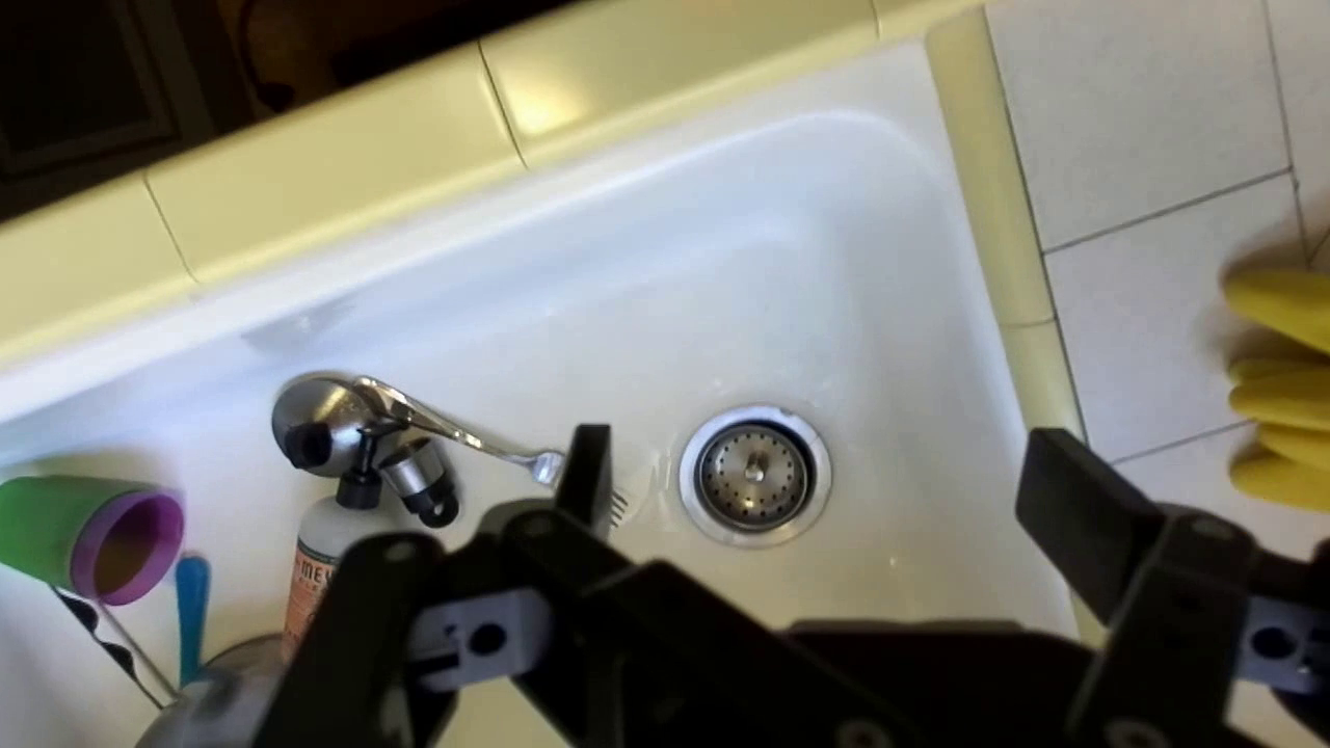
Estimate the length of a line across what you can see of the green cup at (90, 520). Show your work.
Physical size: about 8.4 cm
Endpoints: (84, 599), (94, 477)
Size in the image = sqrt((94 - 84)^2 + (599 - 477)^2) = 122 px
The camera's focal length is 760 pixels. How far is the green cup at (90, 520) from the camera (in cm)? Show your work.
Distance from the camera = focal length * physical size / size in the image = 760 * 8.4 / 122 = 52.3 cm
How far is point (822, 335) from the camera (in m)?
0.514
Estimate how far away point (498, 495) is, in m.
0.548
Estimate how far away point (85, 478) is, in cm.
54.2
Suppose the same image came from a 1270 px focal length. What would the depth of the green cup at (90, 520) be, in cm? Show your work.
Distance from the camera = focal length * physical size / size in the image = 1270 * 8.4 / 122 = 87.4 cm
